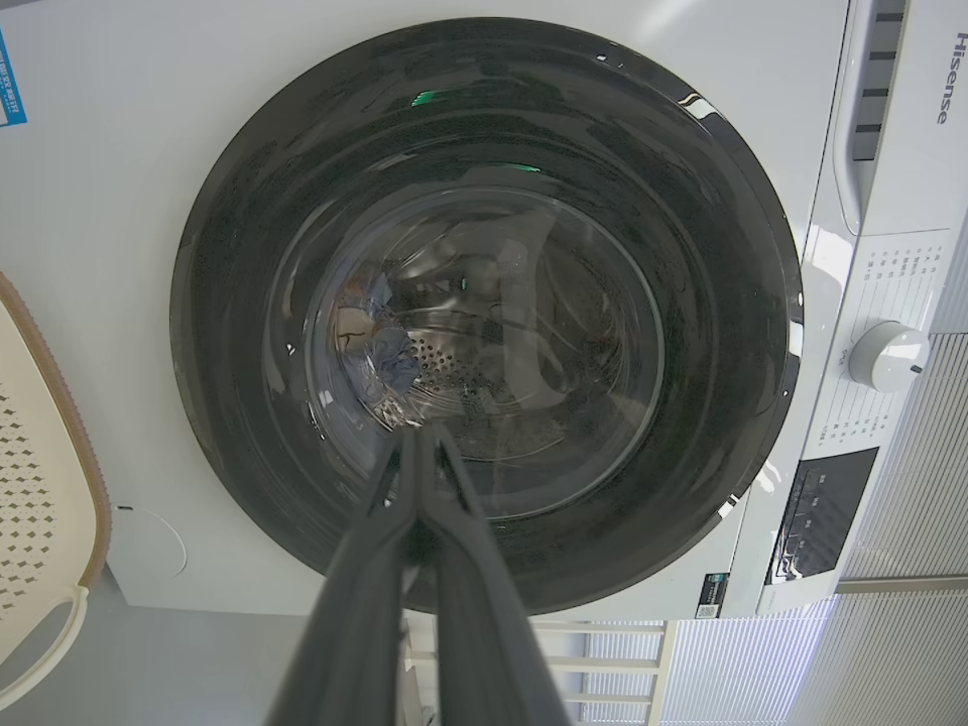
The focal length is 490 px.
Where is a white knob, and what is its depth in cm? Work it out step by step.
Pixel: (891, 349)
Endpoints: (875, 388), (903, 325)
Size in pixels = sqrt((903 - 875)^2 + (388 - 325)^2) = 69 px
True size: about 4.9 cm
Distance from the camera = focal length * true size / size in pixels = 490 * 4.9 / 69 = 34.8 cm
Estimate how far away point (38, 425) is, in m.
0.372
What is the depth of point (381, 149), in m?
0.312
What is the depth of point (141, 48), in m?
0.323
